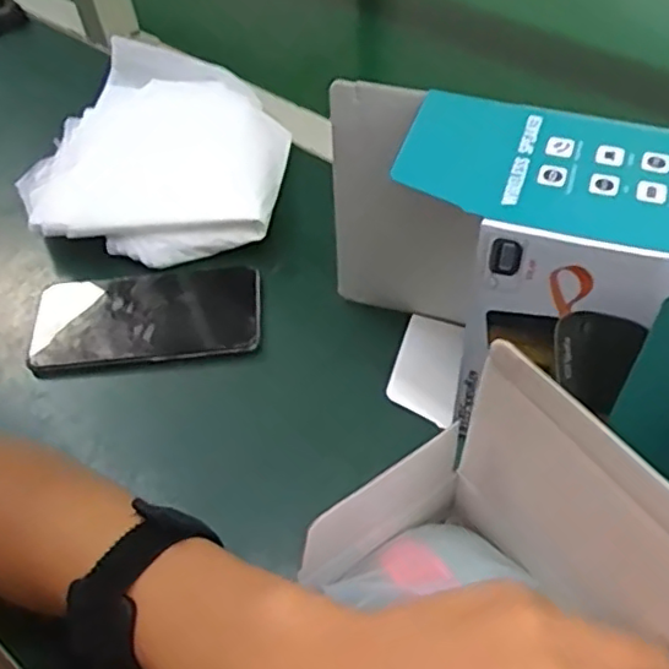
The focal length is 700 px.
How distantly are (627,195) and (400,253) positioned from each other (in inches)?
6.86

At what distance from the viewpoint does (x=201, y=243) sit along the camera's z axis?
0.515 meters

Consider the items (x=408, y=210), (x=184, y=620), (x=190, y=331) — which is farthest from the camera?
(x=190, y=331)

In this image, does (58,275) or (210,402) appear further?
(58,275)

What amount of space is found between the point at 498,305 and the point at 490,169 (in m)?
0.062

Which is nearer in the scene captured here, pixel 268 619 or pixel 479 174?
pixel 268 619

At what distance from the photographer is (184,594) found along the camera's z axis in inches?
10.15

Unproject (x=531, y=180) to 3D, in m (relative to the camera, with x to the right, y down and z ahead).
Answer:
(0.085, -0.067, 0.303)

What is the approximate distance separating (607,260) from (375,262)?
0.635 ft

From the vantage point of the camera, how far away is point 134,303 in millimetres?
489

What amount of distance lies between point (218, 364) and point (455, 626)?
29.0 cm

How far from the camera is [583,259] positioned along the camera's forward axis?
288 millimetres

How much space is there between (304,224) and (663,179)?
29.9 cm

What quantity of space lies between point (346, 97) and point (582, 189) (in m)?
0.135

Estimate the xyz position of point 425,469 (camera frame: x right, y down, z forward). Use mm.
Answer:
(36, 53, 273)

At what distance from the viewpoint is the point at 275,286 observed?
0.505 metres

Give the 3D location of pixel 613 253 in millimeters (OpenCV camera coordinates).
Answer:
(111, -32, 278)

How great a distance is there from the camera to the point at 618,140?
31.4 cm

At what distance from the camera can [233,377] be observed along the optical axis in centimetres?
46.2

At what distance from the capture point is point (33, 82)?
2.376 feet

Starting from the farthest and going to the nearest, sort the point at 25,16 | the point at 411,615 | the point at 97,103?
the point at 25,16
the point at 97,103
the point at 411,615

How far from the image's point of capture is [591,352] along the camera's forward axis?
1.075ft
